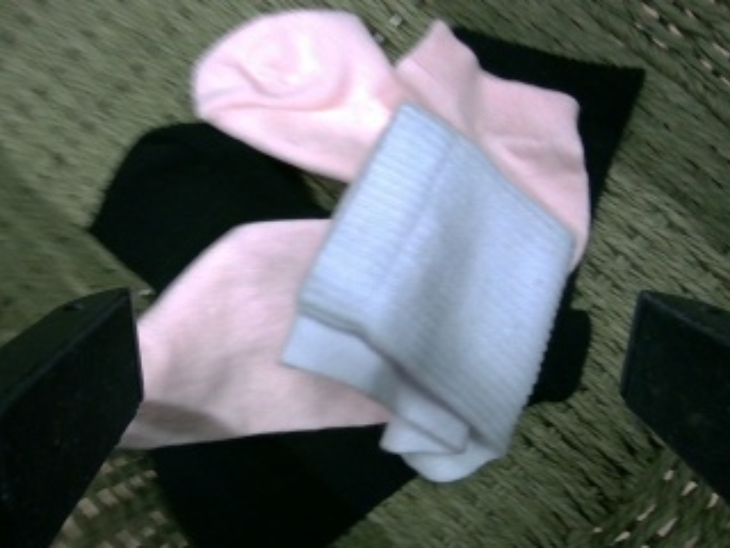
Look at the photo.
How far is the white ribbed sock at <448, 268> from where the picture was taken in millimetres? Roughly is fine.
146 millimeters

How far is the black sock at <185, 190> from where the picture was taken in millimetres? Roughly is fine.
191 millimeters

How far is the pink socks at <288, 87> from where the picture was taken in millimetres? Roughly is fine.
192 millimeters

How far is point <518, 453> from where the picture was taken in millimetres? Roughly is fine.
191 millimeters

